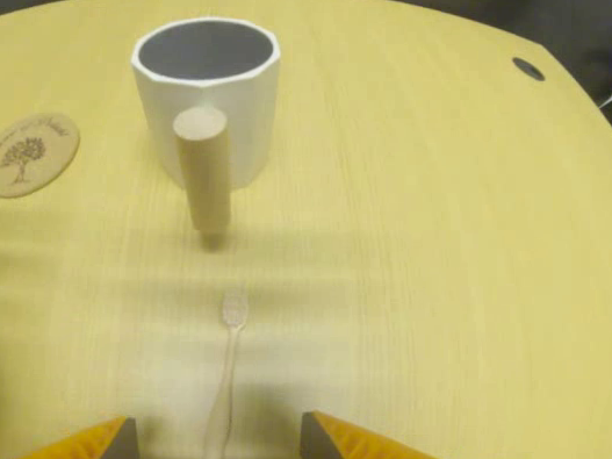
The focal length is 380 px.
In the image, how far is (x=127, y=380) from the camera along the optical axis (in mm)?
169

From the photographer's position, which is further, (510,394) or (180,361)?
(510,394)

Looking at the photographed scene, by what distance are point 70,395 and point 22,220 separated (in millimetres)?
141

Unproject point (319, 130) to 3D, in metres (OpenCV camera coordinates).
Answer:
(0.013, -0.086, 0.284)

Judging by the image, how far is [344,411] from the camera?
18.2 centimetres

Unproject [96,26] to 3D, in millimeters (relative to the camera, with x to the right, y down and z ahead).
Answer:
(-234, -292, 343)

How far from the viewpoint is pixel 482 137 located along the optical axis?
1.045ft

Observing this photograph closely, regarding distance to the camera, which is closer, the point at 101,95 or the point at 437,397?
the point at 437,397

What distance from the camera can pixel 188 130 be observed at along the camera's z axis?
0.440 feet

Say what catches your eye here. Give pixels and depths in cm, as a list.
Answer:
- white cup (207, 93): 15.8 cm

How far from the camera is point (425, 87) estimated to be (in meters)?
0.344

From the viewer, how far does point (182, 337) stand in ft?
0.616

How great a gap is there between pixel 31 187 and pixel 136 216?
9.0 cm

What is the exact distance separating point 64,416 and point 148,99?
0.203 metres

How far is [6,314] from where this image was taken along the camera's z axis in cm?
16.9

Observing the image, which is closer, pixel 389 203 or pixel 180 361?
pixel 180 361

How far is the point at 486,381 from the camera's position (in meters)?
0.204

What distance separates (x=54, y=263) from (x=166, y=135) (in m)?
0.115
